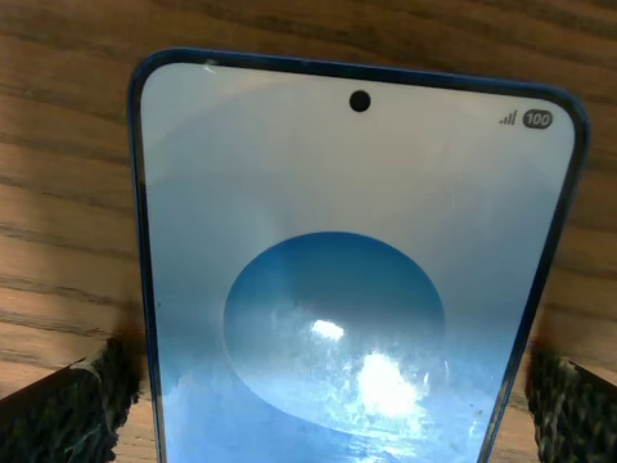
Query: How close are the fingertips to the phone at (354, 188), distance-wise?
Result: I estimate 1.8 in.
